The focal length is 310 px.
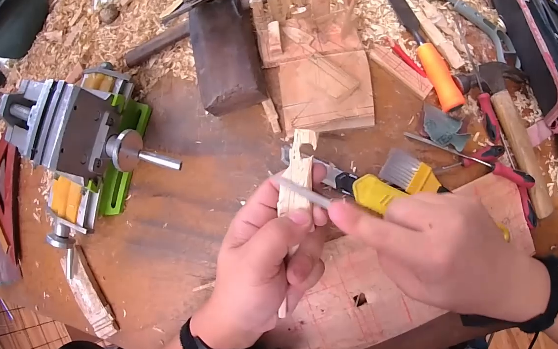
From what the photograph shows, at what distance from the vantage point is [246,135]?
1.033ft

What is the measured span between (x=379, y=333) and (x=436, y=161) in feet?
0.601

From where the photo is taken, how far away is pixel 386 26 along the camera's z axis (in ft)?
1.008

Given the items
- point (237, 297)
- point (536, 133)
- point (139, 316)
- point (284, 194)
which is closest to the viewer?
point (237, 297)

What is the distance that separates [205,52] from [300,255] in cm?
21.6

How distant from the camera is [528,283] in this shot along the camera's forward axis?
15.9cm

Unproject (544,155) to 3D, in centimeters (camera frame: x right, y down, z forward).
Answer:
(31.1, -2.2, 26.0)

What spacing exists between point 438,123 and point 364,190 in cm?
10.2

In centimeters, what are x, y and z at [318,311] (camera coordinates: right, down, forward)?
(3.3, 13.1, 26.9)

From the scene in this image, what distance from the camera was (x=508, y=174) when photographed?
0.244 m

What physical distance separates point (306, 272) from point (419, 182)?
14.1 centimetres

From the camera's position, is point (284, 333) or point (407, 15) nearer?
point (284, 333)

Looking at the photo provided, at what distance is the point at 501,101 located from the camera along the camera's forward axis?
0.848ft

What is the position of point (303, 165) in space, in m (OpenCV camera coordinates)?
(0.017, -0.007, 0.217)

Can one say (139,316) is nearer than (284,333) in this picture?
No

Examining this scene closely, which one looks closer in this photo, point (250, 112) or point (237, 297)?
point (237, 297)

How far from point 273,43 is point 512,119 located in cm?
26.8

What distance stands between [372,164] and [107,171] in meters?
0.292

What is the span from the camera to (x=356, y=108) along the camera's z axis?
0.951ft

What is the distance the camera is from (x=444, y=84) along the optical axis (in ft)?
0.881

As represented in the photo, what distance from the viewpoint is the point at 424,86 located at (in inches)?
11.11

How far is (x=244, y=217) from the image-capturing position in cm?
22.2

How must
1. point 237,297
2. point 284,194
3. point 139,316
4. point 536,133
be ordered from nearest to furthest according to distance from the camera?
point 237,297, point 284,194, point 536,133, point 139,316
